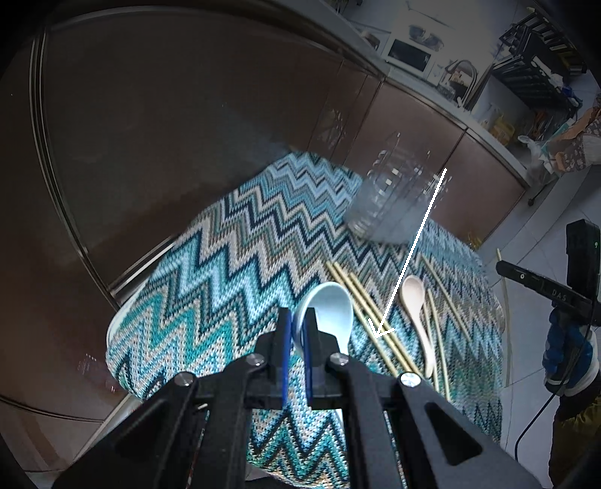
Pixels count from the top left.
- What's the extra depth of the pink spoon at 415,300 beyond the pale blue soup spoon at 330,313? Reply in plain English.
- Close to 0.170 m.
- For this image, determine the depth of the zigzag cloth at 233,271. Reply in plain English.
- About 0.259 m from the camera.
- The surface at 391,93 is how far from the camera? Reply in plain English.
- Depth: 0.813 m.
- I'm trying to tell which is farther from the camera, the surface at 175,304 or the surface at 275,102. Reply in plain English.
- The surface at 275,102.
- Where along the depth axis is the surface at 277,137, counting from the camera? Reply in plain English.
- Close to 0.403 m.
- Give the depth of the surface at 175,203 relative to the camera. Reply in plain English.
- It's 0.270 m away.
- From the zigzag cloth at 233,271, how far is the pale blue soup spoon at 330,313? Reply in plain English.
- Best guess: 0.158 m.
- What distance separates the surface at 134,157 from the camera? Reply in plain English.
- Its depth is about 0.169 m.
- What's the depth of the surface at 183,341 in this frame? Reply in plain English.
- 0.189 m from the camera.
